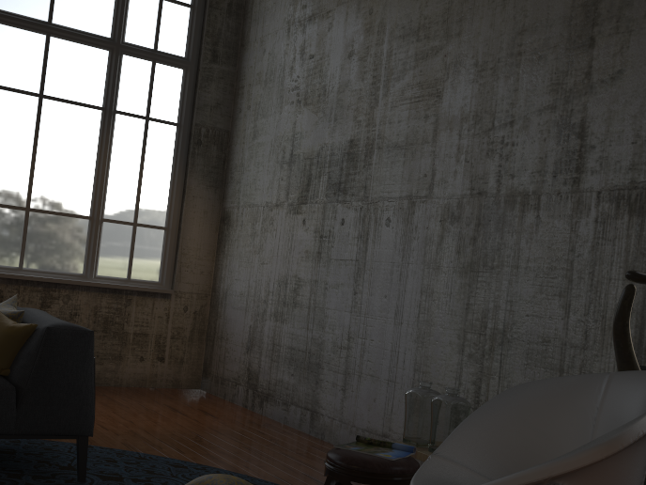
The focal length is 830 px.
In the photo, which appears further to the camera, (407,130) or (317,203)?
(317,203)

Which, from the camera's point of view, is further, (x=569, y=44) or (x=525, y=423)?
(x=569, y=44)

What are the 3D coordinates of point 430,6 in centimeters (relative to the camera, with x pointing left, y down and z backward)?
(-76, -166, -591)

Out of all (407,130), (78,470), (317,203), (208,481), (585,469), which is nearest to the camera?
(585,469)

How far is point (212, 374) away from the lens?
8.20 meters

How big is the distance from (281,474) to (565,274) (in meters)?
2.10

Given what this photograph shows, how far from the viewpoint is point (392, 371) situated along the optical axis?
5.74 meters

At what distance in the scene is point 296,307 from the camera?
697 cm

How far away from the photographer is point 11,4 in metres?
7.49

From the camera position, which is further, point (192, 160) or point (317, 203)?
point (192, 160)

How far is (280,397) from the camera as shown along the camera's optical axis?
23.0 feet

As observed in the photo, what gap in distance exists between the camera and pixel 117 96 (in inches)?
315

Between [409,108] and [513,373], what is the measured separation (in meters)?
2.13

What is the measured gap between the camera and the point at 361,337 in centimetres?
611

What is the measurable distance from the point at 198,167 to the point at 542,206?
4417 millimetres

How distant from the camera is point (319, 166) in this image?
22.7ft

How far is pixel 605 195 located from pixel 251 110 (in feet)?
14.8

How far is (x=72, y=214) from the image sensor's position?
7.78 meters

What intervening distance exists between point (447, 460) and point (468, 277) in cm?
244

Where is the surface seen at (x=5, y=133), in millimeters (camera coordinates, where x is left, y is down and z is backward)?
(2828, -963, -7472)

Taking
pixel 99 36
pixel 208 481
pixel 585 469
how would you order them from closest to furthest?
pixel 585 469
pixel 208 481
pixel 99 36

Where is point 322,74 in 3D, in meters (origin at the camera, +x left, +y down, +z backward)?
(0.00, -1.41, -7.08)

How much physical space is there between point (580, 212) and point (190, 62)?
497 cm
